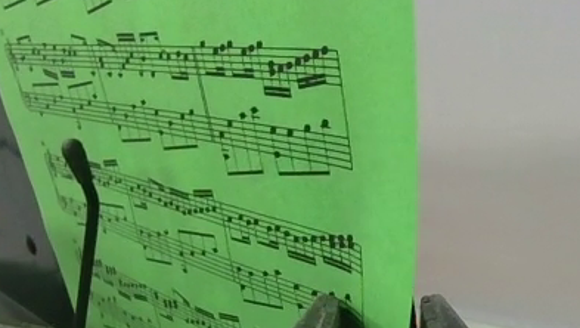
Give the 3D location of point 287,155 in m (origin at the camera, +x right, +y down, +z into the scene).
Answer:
(0.000, -0.001, 0.139)

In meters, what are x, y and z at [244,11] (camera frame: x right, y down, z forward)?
(-0.008, -0.030, 0.135)

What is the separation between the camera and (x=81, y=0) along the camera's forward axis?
0.182m

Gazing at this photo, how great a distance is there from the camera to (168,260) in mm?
195

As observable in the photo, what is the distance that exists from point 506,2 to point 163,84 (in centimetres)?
50.0

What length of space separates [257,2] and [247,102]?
0.022 m

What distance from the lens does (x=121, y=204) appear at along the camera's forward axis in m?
0.206

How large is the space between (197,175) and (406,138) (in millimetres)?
68

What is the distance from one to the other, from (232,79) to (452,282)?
0.741 meters

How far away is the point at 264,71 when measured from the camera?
13.6cm

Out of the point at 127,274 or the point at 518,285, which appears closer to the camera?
the point at 127,274

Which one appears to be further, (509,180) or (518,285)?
(518,285)

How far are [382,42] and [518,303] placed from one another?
0.730 m

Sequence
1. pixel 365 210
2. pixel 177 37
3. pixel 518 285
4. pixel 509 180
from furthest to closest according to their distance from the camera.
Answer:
pixel 518 285
pixel 509 180
pixel 177 37
pixel 365 210

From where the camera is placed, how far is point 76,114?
0.689 feet

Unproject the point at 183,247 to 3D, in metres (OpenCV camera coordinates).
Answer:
(-0.029, 0.024, 0.185)

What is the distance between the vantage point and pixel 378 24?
0.112m

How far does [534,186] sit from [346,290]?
580 millimetres

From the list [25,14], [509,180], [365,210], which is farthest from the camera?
[509,180]

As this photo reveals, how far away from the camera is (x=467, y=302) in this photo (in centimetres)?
82.8

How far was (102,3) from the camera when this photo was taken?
17.5 centimetres

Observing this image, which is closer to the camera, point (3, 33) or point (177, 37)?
point (177, 37)

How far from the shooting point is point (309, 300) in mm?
149
